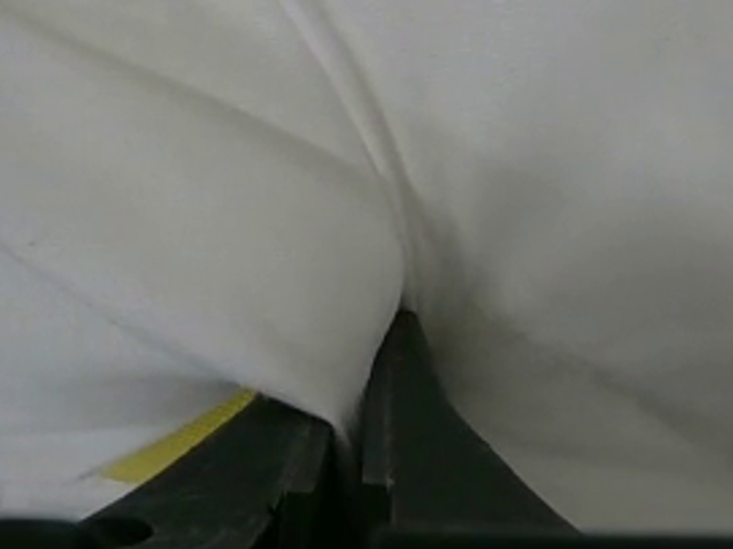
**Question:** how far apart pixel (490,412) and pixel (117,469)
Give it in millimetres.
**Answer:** 55 millimetres

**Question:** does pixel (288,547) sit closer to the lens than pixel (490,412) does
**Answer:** yep

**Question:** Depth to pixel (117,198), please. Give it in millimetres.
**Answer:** 131 millimetres

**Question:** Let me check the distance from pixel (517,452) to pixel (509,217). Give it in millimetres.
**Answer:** 37 millimetres

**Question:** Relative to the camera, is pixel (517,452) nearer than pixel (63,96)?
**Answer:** nope

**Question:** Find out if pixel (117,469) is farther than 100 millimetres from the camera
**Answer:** yep

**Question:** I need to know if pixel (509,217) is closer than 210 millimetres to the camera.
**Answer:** yep

